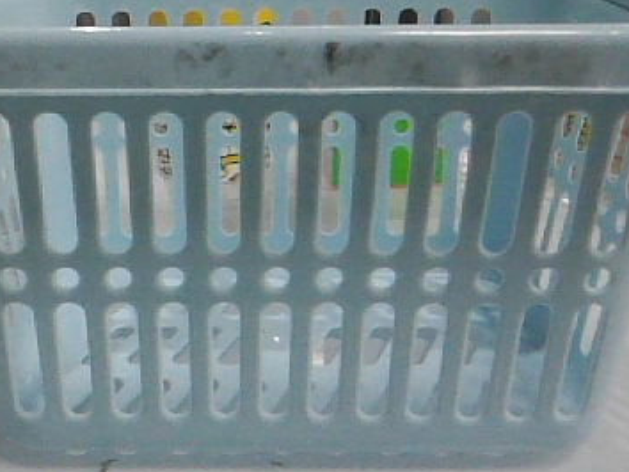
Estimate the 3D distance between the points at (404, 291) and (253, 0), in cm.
21.4
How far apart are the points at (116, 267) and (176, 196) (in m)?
0.036
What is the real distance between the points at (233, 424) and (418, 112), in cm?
14.3
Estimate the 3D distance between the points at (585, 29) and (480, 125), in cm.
4.4
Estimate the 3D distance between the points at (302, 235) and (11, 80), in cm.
11.1
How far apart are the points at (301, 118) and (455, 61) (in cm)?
5.3
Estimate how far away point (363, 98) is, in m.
0.283
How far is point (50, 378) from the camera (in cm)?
33.6
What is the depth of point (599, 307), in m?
0.323
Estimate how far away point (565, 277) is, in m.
0.314
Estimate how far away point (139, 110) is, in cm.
28.6
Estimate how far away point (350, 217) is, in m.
0.301
